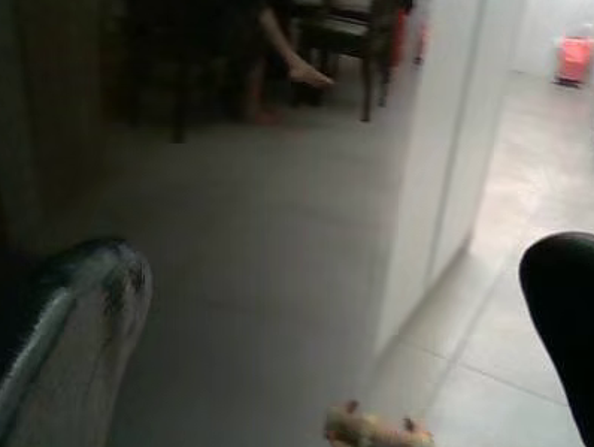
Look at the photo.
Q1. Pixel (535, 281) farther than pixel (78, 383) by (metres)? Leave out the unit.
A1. 0.025

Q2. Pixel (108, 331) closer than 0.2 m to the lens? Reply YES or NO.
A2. YES.

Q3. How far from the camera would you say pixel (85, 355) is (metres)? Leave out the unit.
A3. 0.077

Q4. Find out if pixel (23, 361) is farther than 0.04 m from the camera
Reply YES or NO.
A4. YES.

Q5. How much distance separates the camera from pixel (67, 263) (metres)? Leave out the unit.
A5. 0.082

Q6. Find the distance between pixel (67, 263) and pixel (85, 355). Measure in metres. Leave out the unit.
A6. 0.013

